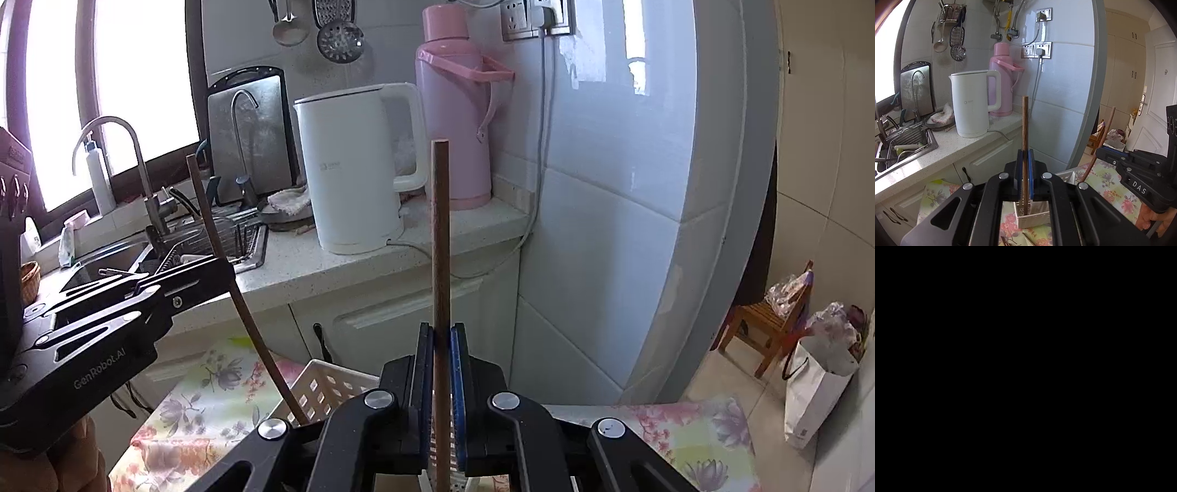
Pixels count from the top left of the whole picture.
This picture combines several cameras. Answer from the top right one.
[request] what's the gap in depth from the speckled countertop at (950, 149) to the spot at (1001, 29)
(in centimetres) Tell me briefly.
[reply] Something like 19.9cm.
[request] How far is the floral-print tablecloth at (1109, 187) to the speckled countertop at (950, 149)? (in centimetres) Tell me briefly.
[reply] Roughly 62.7cm.
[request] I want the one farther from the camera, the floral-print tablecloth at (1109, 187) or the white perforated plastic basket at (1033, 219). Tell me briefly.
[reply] Farther: the floral-print tablecloth
